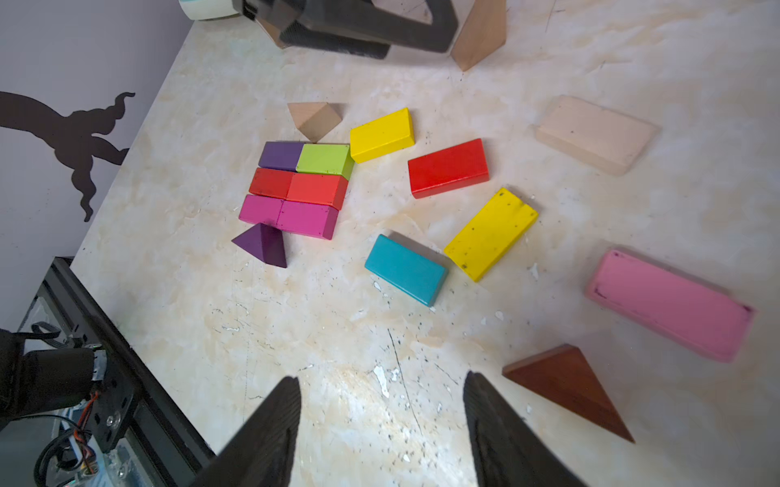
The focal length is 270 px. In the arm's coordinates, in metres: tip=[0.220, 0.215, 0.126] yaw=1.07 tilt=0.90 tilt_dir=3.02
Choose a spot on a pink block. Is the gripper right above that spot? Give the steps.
Pink block: pixel (686, 311)
Going straight down, the gripper lands at: (449, 365)
Offset right in the image: about 0.130 m
Offset up in the image: about 0.030 m
Image right, in the arm's axes = (cos(yaw), sin(yaw)) = (cos(1.07), sin(1.07)) = (0.480, 0.877)
Image up, in the arm's axes = (-sin(yaw), cos(yaw)) = (-0.877, 0.480)
Move = offset right * image right + offset up * image up = 0.130 * (0.480, 0.877) + 0.030 * (-0.877, 0.480) = (0.036, 0.128) m
New position = tip + move = (0.220, 0.215) + (0.036, 0.128) = (0.256, 0.343) m
Length of the move = sqrt(0.036^2 + 0.128^2) = 0.133 m
Lined up (within 0.02 m)? 0.133 >= 0.02, so no
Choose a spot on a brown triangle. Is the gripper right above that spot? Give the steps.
Brown triangle: pixel (556, 372)
Going straight down, the gripper lands at: (449, 365)
Offset right in the image: about 0.063 m
Offset up in the image: about 0.001 m
Image right, in the arm's axes = (cos(yaw), sin(yaw)) = (cos(1.07), sin(1.07)) = (0.480, 0.877)
Image up, in the arm's axes = (-sin(yaw), cos(yaw)) = (-0.877, 0.480)
Move = offset right * image right + offset up * image up = 0.063 * (0.480, 0.877) + 0.001 * (-0.877, 0.480) = (0.029, 0.056) m
New position = tip + move = (0.220, 0.215) + (0.029, 0.056) = (0.249, 0.271) m
Length of the move = sqrt(0.029^2 + 0.056^2) = 0.063 m
Lined up (within 0.02 m)? 0.063 >= 0.02, so no
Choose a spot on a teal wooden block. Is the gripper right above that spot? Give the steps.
Teal wooden block: pixel (415, 274)
Going straight down, the gripper lands at: (449, 365)
Offset right in the image: about -0.017 m
Offset up in the image: about 0.059 m
Image right, in the arm's axes = (cos(yaw), sin(yaw)) = (cos(1.07), sin(1.07)) = (0.480, 0.877)
Image up, in the arm's axes = (-sin(yaw), cos(yaw)) = (-0.877, 0.480)
Move = offset right * image right + offset up * image up = -0.017 * (0.480, 0.877) + 0.059 * (-0.877, 0.480) = (-0.060, 0.013) m
New position = tip + move = (0.220, 0.215) + (-0.060, 0.013) = (0.160, 0.228) m
Length of the move = sqrt((-0.060)^2 + 0.013^2) = 0.061 m
Lined up (within 0.02 m)? 0.061 >= 0.02, so no
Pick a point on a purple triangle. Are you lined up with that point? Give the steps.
Purple triangle: pixel (261, 240)
Going straight down, the gripper lands at: (449, 365)
Offset right in the image: about -0.163 m
Offset up in the image: about 0.098 m
Image right, in the arm's axes = (cos(yaw), sin(yaw)) = (cos(1.07), sin(1.07)) = (0.480, 0.877)
Image up, in the arm's axes = (-sin(yaw), cos(yaw)) = (-0.877, 0.480)
Move = offset right * image right + offset up * image up = -0.163 * (0.480, 0.877) + 0.098 * (-0.877, 0.480) = (-0.164, -0.096) m
New position = tip + move = (0.220, 0.215) + (-0.164, -0.096) = (0.056, 0.119) m
Length of the move = sqrt((-0.164)^2 + (-0.096)^2) = 0.190 m
Lined up (within 0.02 m)? 0.190 >= 0.02, so no
